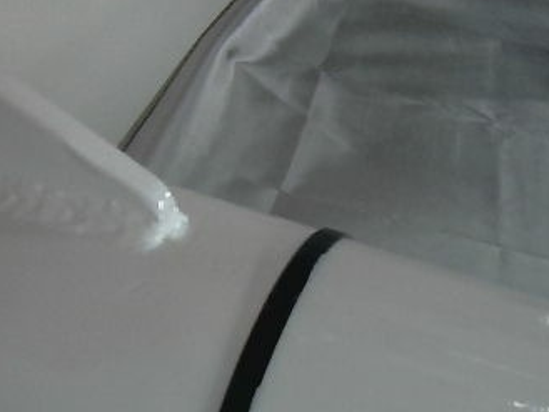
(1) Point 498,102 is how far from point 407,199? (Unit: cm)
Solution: 22.6cm
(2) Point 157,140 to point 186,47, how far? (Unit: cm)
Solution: 10.6cm
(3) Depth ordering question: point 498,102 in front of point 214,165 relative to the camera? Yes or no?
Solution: no
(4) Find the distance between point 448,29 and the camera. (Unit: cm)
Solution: 92.7cm
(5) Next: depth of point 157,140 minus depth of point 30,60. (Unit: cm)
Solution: 16.4cm
